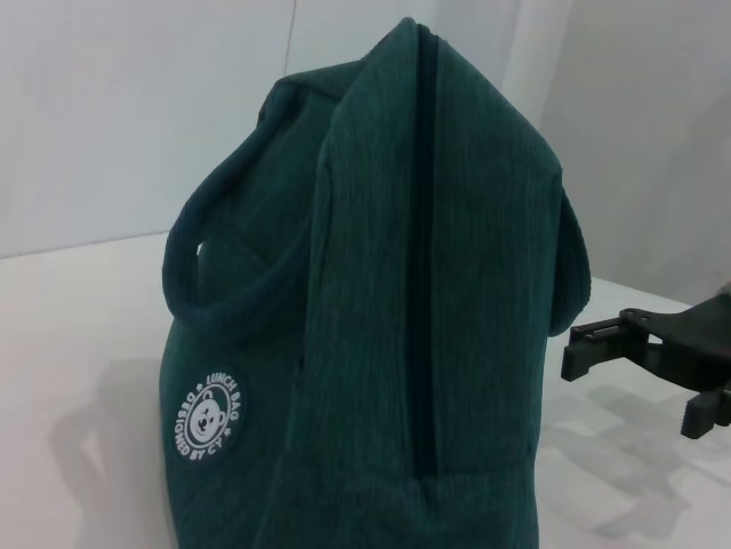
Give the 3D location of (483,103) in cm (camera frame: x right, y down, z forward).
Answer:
(4.3, -6.0, 24.2)

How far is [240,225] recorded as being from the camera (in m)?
0.294

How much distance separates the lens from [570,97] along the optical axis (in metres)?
1.524

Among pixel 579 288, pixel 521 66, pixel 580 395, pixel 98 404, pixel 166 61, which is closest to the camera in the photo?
pixel 579 288

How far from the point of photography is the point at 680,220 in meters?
1.481

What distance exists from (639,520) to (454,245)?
20.1 cm

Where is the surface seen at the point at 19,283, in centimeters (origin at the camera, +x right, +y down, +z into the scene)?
(-22.7, 0.4, 47.1)

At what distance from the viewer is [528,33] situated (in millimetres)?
1321

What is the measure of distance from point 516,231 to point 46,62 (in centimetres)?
41.0

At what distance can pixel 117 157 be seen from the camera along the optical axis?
0.587 m

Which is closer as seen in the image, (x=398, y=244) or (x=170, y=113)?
(x=398, y=244)

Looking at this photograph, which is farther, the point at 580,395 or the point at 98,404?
the point at 580,395

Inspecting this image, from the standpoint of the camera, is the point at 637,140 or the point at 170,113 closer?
the point at 170,113

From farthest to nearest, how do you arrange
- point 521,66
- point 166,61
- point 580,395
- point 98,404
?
point 521,66 > point 166,61 > point 580,395 > point 98,404

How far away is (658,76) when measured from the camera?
1.453m

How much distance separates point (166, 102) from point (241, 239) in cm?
37.0

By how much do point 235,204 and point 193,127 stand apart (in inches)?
14.89

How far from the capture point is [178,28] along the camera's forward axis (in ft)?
1.954

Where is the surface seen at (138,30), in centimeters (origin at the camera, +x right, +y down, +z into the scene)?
(-17.5, -19.8, 56.1)

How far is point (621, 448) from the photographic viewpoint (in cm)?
40.8

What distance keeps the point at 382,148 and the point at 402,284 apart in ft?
0.155

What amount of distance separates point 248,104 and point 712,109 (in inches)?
43.83

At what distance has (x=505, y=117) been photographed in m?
0.241
